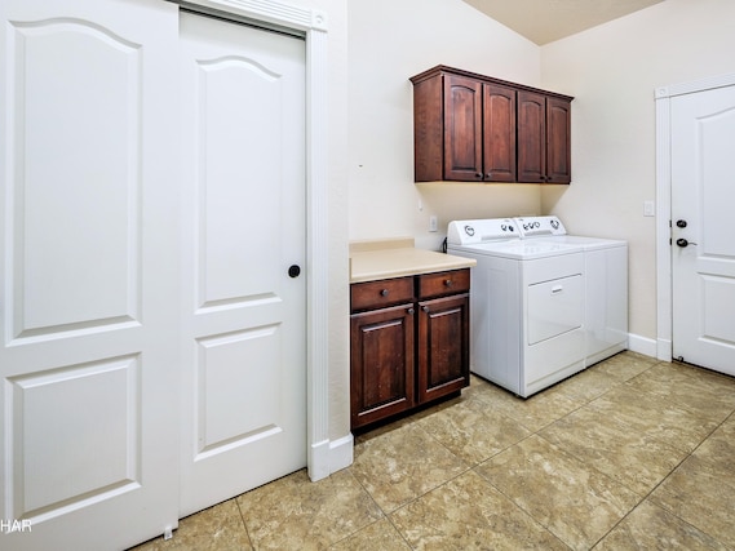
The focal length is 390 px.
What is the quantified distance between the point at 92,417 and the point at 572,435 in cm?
220

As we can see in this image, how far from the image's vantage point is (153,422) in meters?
1.36

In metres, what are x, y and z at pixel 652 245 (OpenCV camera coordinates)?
(2.23, -0.23, 3.13)

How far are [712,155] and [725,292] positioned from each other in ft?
3.16

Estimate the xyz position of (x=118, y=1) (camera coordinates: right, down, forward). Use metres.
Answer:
(-0.80, -0.87, 1.21)

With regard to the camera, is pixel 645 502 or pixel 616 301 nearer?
pixel 645 502

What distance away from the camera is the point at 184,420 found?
1.44 meters

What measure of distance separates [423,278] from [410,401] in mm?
691

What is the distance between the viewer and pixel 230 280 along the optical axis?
4.93 ft

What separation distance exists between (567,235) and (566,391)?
1616 millimetres

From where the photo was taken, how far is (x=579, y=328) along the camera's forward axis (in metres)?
2.80

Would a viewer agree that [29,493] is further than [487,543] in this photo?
No

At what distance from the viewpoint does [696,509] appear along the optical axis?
1.58 metres

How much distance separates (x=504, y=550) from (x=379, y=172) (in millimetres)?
2163

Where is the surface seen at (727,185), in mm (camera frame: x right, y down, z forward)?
(2464, -620, 2753)

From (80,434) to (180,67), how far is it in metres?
1.30

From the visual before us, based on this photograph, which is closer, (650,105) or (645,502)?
(645,502)

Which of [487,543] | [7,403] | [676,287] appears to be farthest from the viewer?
[676,287]

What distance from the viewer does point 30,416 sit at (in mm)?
1159

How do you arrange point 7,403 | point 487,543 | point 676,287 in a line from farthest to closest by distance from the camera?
point 676,287 > point 487,543 > point 7,403

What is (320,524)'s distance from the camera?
57.8 inches

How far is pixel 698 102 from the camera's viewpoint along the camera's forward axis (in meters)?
2.82

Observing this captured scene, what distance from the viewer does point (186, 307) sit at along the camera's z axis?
4.65 feet
